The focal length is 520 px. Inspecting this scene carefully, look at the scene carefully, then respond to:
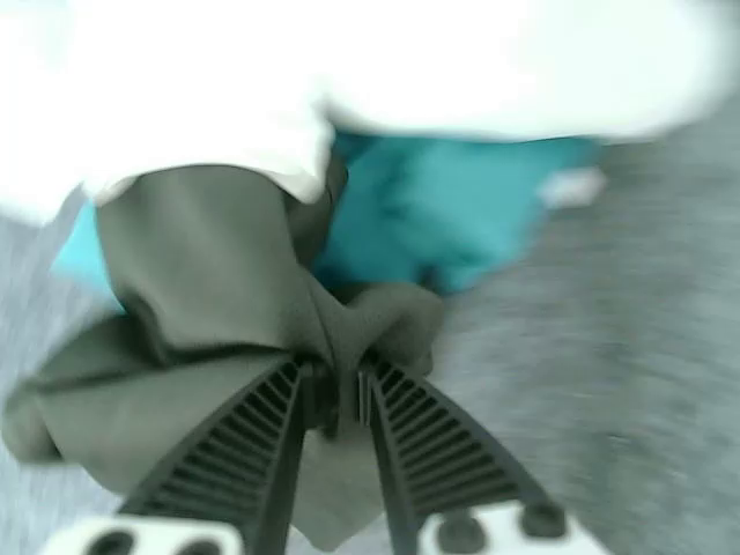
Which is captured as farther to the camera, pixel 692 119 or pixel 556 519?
pixel 692 119

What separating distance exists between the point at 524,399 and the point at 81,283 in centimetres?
22.3

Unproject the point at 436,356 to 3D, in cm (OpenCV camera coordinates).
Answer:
(3.3, 3.8, 25.4)

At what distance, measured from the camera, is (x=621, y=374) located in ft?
0.827

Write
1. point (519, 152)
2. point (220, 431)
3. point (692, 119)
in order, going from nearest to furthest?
1. point (220, 431)
2. point (519, 152)
3. point (692, 119)

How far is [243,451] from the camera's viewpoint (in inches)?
3.71

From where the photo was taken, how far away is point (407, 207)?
195mm

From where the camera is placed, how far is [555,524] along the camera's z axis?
75 mm

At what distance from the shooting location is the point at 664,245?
0.245 m

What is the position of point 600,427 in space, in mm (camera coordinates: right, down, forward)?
(112, 72, 255)

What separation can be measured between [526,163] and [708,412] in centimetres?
16.0

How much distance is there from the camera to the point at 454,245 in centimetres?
19.3

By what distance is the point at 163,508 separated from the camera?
0.264 feet

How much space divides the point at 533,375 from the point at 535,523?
0.186 m

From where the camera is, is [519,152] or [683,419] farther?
[683,419]

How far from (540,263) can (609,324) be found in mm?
45

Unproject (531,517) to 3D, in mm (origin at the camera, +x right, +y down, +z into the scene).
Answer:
(24, 35, 76)

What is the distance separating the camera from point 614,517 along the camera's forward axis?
0.848ft

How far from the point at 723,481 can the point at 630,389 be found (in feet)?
0.220

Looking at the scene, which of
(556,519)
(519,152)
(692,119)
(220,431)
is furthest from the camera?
(692,119)

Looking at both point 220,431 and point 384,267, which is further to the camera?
point 384,267

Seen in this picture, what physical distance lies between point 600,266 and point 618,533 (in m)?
0.133

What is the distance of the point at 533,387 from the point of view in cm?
25.4
